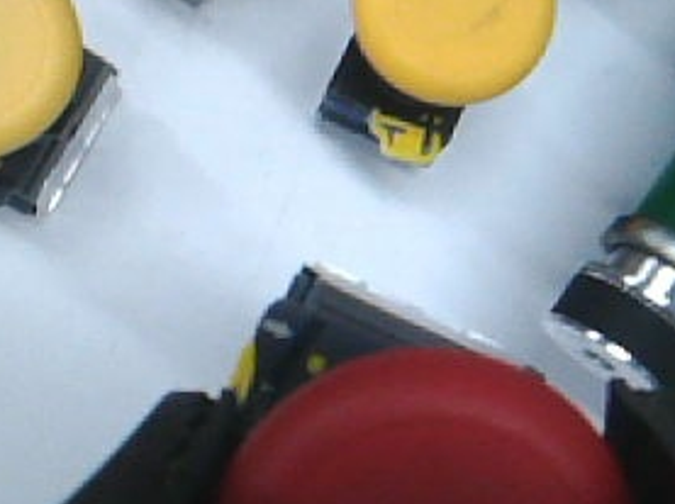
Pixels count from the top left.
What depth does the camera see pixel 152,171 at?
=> 28.1 centimetres.
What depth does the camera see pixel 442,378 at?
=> 10.5 centimetres.
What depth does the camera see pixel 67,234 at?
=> 27.8 centimetres.
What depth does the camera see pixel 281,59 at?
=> 28.7 centimetres.
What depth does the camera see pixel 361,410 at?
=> 10.4 centimetres.
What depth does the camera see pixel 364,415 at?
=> 10.3 centimetres.
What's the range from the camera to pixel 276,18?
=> 28.7 centimetres.
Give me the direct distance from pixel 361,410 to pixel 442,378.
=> 0.8 centimetres.
